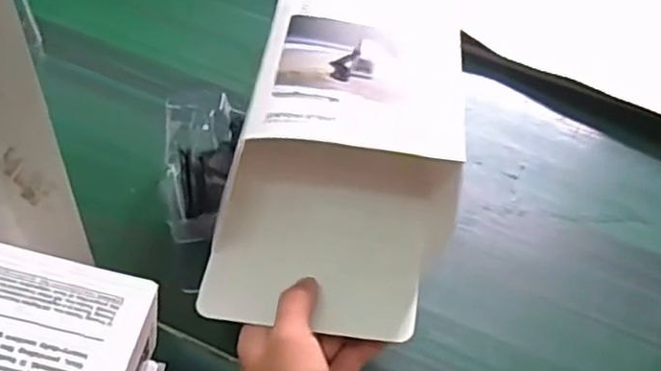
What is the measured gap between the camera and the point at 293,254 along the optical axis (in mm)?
419

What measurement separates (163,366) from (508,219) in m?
0.293

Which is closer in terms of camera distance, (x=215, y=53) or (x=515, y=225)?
(x=515, y=225)

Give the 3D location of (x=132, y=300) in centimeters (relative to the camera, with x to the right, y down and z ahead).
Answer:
(-8.6, 5.0, 30.2)

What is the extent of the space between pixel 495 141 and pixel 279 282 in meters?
0.278

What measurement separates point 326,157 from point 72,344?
18.5 centimetres

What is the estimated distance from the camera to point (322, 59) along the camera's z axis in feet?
1.457

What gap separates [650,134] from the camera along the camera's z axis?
622mm

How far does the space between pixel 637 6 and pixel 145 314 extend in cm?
67.2

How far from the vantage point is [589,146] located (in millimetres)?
612

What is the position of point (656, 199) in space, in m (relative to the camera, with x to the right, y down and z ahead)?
(0.278, 0.012, 0.567)

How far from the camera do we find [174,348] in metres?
0.438

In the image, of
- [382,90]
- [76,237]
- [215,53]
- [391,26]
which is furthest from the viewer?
[215,53]

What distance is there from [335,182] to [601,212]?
0.882ft

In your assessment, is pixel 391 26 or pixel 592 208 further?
pixel 592 208

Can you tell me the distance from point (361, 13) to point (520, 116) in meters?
0.215

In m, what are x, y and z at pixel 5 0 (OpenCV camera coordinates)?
(-0.130, -0.074, 0.276)

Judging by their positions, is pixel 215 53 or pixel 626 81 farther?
pixel 215 53

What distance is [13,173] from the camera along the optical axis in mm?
324

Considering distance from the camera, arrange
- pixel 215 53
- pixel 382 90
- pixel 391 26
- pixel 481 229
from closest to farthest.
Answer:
pixel 382 90 < pixel 391 26 < pixel 481 229 < pixel 215 53

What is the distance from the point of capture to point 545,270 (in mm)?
530

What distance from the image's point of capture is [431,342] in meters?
0.479

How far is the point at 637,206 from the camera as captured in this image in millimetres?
564
